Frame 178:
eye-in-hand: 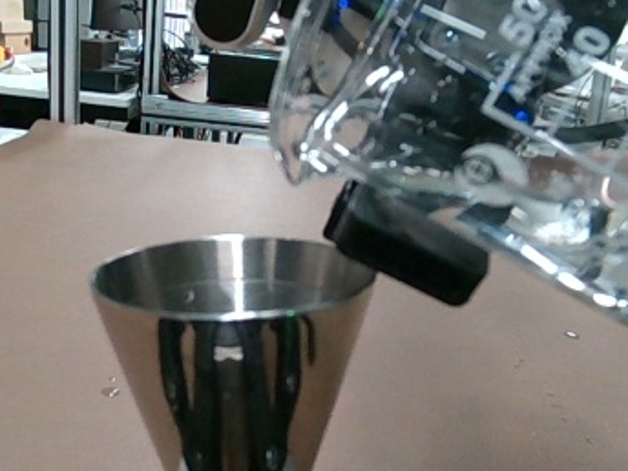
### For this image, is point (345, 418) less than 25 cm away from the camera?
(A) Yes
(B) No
(B) No

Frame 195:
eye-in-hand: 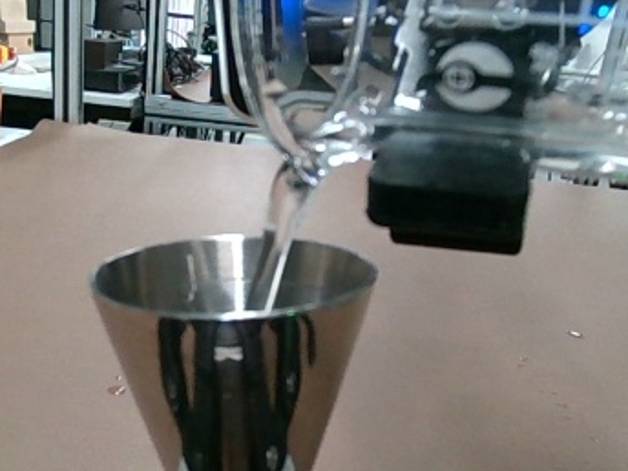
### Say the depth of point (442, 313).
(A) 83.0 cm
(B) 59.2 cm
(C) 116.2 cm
(B) 59.2 cm

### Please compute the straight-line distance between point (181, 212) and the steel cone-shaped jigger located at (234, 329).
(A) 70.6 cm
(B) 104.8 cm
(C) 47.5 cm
(A) 70.6 cm

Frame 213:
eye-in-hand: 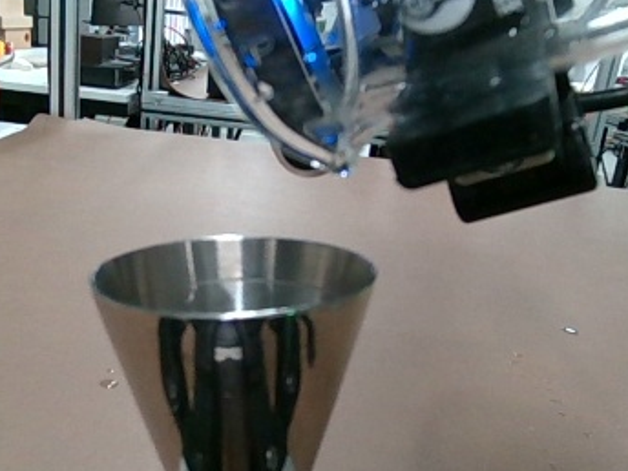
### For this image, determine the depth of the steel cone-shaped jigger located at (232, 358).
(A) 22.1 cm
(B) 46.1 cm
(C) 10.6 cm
(C) 10.6 cm

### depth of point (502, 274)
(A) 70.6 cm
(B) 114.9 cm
(A) 70.6 cm

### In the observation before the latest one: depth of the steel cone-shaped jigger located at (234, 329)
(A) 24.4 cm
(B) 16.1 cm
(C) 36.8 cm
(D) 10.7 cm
(D) 10.7 cm

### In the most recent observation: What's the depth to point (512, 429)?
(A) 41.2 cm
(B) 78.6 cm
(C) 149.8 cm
(A) 41.2 cm

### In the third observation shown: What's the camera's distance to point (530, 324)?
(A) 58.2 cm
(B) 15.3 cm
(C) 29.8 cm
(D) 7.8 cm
(A) 58.2 cm

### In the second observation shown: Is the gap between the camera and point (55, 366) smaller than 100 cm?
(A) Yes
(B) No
(A) Yes

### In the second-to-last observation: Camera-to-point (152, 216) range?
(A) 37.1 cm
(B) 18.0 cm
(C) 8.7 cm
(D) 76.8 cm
(D) 76.8 cm

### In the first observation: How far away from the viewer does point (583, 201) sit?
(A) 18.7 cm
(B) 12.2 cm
(B) 12.2 cm

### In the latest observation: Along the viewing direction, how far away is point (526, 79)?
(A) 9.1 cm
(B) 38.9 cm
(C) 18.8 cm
(C) 18.8 cm

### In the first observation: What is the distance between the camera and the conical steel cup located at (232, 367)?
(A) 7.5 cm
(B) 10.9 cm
(B) 10.9 cm

